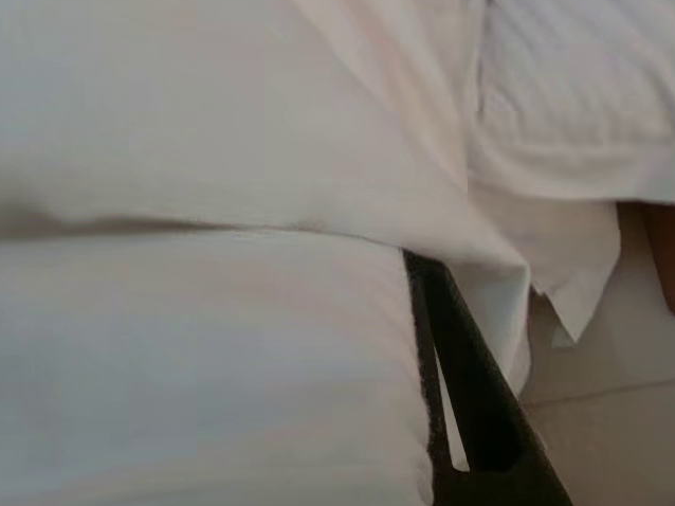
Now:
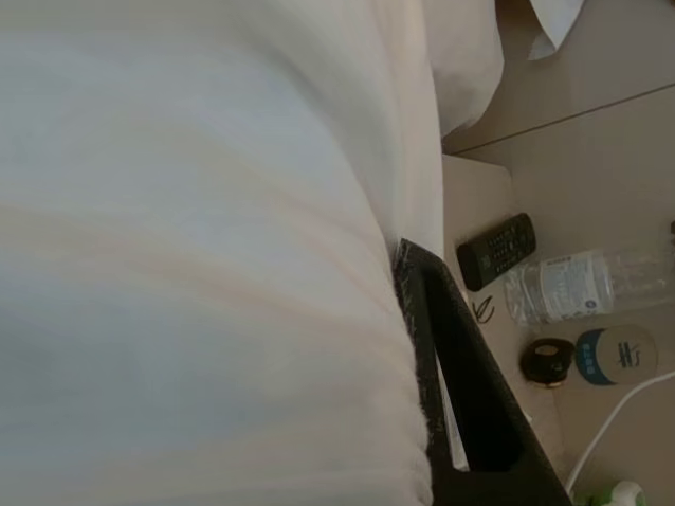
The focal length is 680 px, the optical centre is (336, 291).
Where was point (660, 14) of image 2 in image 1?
[663, 321]
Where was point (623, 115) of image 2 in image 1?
[635, 401]
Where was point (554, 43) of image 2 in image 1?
[573, 338]
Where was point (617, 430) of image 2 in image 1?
out of view
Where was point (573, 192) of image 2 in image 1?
[592, 462]
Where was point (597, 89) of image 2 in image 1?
[611, 375]
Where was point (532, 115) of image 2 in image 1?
[555, 390]
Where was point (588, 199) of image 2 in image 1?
[606, 471]
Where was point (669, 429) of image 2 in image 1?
out of view
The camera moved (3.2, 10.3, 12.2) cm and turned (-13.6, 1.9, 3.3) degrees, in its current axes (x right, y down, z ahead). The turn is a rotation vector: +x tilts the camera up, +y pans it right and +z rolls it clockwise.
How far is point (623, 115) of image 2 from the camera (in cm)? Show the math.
Match in image 1: (635, 401)
Lens distortion: small
Without the rotation = (635, 401) rotated by (13.6, -1.9, -3.3) degrees = (608, 222)
Shift in y = 222 - 115 = 107 px
Pixels from centre = 222 - 291 = -69 px
Depth = (focal length · move down - pixels from centre · move ahead) / shift = (680 · 10.3 - (-69) · 12.2) / 107 = (7004 - (-841.8)) / 107 = 7845.8 / 107 = 73.3 cm
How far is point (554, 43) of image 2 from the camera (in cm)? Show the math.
Match in image 1: (573, 338)
Lens distortion: small
Without the rotation = (573, 338) rotated by (13.6, -1.9, -3.3) degrees = (549, 163)
Shift in y = 163 - 43 = 120 px
Pixels from centre = 163 - 291 = -128 px
Depth = (focal length · move down - pixels from centre · move ahead) / shift = (680 · 10.3 - (-128) · 12.2) / 120 = (7004 - (-1561.6)) / 120 = 8565.6 / 120 = 71.4 cm
